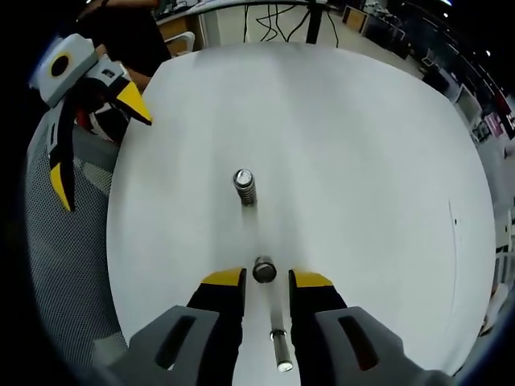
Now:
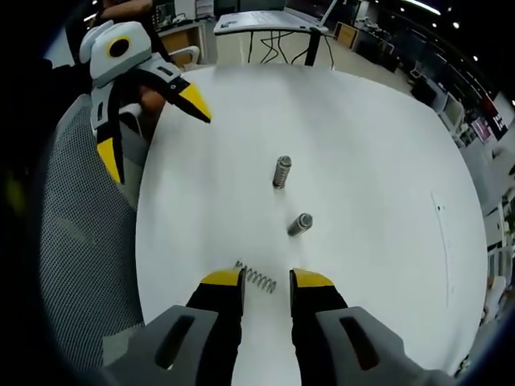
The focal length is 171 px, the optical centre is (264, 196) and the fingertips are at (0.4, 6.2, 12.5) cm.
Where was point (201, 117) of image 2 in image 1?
[145, 122]
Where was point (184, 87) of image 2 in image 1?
[122, 88]
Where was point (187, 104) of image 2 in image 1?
[126, 107]
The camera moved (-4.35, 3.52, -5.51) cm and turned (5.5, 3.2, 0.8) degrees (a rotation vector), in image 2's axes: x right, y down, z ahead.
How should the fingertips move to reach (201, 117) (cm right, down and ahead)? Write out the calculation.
Same point in image 1: (145, 122)
Lens distortion: too large to triangulate
Estimated depth ≈ 17.5 cm
Right of the camera ≈ -7.3 cm
Down from the camera ≈ -9.2 cm
From the fingertips = (right, down, depth) - fingertips = (-7.3, -9.2, 17.5) - (0.4, 6.2, 12.5) = (-7.7, -15.4, 5.0) cm
Between the fingers? no
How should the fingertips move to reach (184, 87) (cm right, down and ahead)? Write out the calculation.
Same point in image 1: (122, 88)
Lens distortion: too large to triangulate
Estimated depth ≈ 14.8 cm
Right of the camera ≈ -9.0 cm
Down from the camera ≈ -12.3 cm
From the fingertips = (right, down, depth) - fingertips = (-9.0, -12.3, 14.8) - (0.4, 6.2, 12.5) = (-9.4, -18.5, 2.3) cm
Between the fingers? no
